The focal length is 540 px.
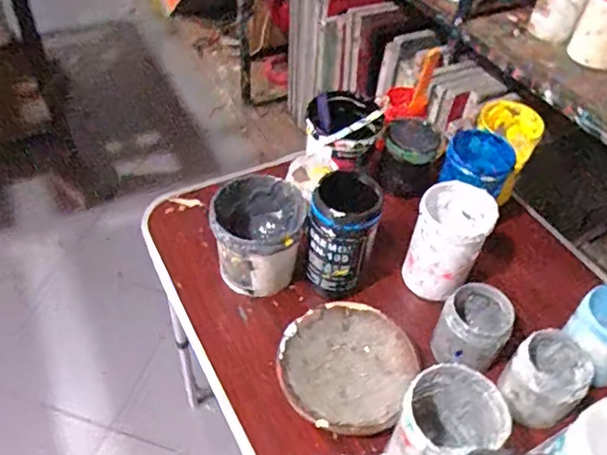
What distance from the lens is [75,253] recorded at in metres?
1.645

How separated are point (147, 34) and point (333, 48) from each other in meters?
1.047

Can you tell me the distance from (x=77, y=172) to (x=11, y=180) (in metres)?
0.234

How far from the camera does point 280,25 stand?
1936 millimetres

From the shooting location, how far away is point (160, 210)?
83.4 centimetres

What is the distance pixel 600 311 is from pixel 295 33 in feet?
3.961

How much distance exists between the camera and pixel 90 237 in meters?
1.632

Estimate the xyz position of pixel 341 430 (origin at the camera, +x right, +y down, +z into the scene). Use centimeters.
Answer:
(4.3, 22.6, 60.5)

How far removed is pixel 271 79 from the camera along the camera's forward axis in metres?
2.131

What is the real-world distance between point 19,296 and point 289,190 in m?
1.313

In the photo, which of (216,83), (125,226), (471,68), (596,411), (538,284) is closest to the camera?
(596,411)

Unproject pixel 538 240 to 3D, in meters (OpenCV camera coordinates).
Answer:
(0.370, 0.020, 0.859)

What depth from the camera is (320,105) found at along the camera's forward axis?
0.816m

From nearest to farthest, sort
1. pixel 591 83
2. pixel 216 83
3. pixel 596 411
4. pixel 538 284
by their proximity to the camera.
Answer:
pixel 596 411 → pixel 538 284 → pixel 591 83 → pixel 216 83

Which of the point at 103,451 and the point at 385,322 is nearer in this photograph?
the point at 385,322

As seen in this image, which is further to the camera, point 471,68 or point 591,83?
point 471,68

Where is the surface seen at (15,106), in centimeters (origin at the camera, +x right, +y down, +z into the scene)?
(-93.3, -39.2, 176.2)

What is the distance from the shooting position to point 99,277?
1635 millimetres

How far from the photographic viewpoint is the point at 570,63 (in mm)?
1033

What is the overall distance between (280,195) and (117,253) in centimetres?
102.5

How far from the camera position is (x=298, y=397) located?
621 mm

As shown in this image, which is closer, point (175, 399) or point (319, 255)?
point (319, 255)

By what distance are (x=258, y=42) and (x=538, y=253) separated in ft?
4.791
